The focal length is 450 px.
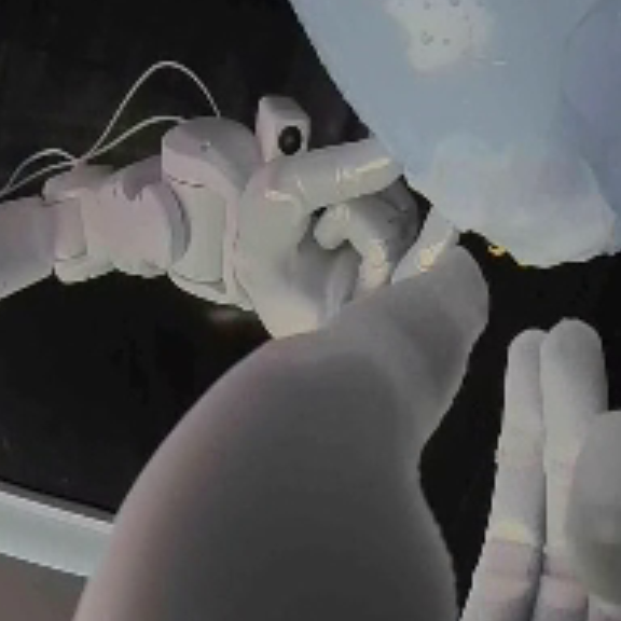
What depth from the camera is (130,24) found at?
1057 mm

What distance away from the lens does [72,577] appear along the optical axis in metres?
1.40

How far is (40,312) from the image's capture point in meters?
1.30

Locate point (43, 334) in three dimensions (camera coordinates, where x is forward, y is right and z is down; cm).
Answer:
(133.0, -86.2, 1.6)

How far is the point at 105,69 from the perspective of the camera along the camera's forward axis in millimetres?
1086

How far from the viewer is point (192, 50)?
1084 mm

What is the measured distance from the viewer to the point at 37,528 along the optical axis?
1.46 meters

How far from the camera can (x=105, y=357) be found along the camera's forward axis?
1.36 m

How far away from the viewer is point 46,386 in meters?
1.39

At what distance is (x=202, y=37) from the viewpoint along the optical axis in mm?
1074
